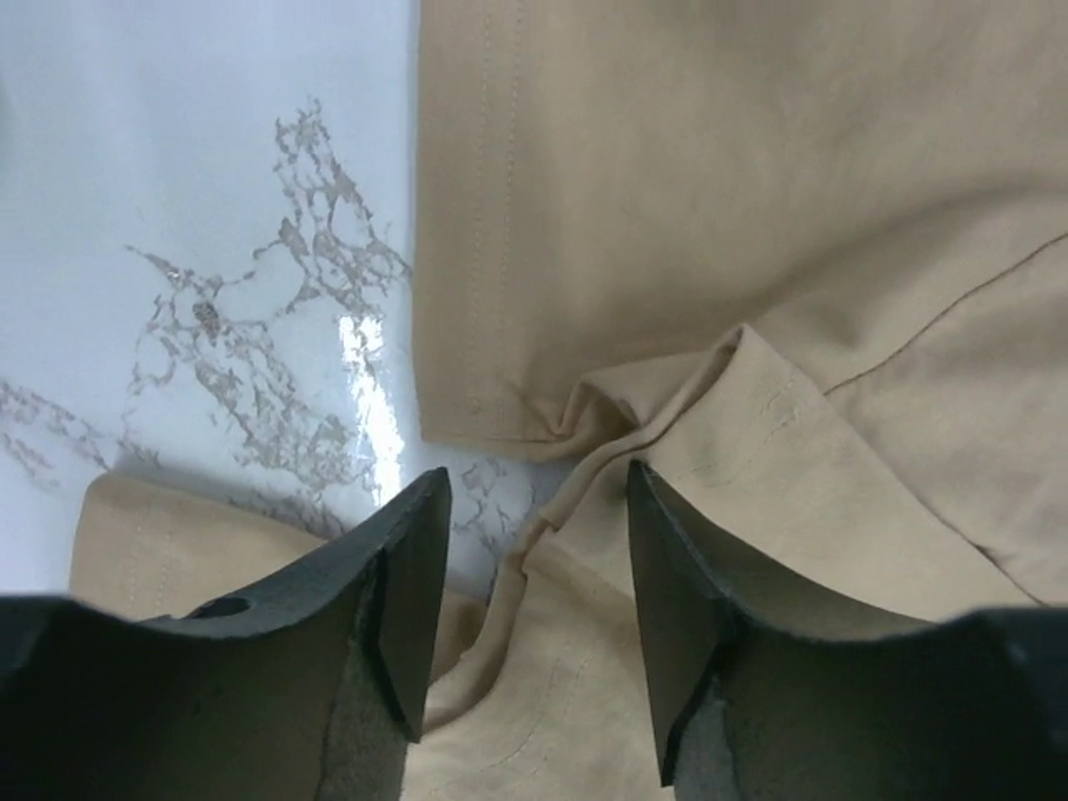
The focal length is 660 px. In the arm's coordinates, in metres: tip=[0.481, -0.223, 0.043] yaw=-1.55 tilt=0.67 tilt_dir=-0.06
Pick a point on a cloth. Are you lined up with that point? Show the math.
Cloth: at (743, 246)
Spot straight below the gripper: (531, 455)
Error right in the image ≈ 0.053 m
Error up in the image ≈ 0.053 m
Image right, in the arm's axes = (cos(yaw), sin(yaw)) = (cos(-1.55), sin(-1.55)) = (0.021, -1.000)
Image up, in the arm's axes = (-sin(yaw), cos(yaw)) = (1.000, 0.021)
Move = error right × image right + error up × image up = 0.053 × (0.021, -1.000) + 0.053 × (1.000, 0.021) = (0.054, -0.052) m
Goal = tip + move = (0.481, -0.223) + (0.054, -0.052) = (0.535, -0.275) m
Distance to move = √(0.054² + (-0.052)²) = 0.075 m
Lined up (within 0.02 m)? 0.075 ≥ 0.02, so no
